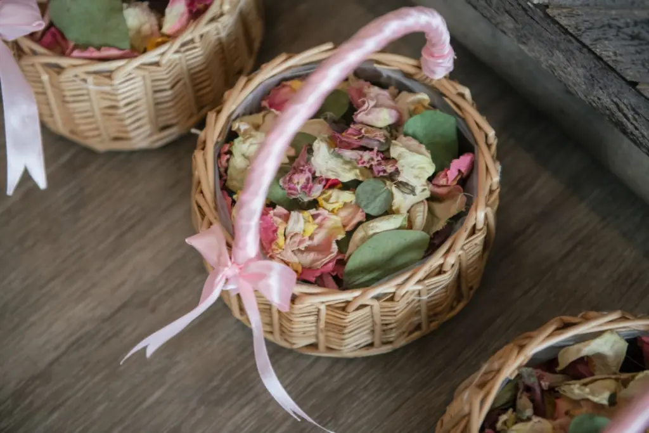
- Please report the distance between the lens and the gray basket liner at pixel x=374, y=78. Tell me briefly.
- 68.1 cm, roughly.
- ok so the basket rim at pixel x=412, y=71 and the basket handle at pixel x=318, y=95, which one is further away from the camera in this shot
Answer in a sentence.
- It's the basket rim.
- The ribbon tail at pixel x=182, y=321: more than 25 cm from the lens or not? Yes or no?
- yes
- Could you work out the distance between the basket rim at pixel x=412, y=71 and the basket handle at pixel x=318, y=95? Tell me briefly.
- approx 13.8 cm
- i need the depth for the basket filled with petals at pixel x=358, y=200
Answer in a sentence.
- It's 63.0 cm away.
